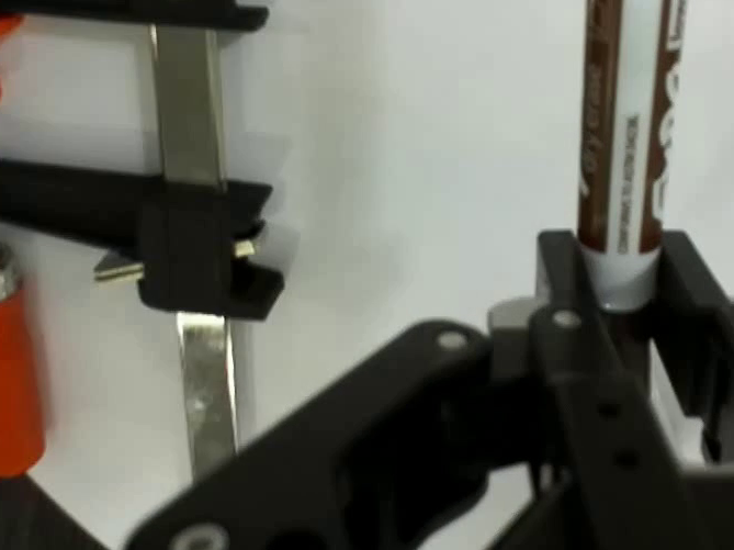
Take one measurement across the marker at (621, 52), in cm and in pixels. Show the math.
Physical size ≈ 1.5 cm
Opposite edges: (585, 51), (680, 56)
Apparent size = √((680 - 585)² + (56 - 51)²) = 95 px
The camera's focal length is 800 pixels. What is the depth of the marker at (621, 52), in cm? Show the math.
Distance from the camera = focal length · physical size / apparent size = 800 · 1.5 / 95 = 12.6 cm
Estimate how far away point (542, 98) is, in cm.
24.2
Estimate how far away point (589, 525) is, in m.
0.08
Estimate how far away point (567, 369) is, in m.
0.11
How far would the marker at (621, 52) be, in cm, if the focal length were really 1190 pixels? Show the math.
Distance from the camera = focal length · physical size / apparent size = 1190 · 1.5 / 95 = 18.8 cm
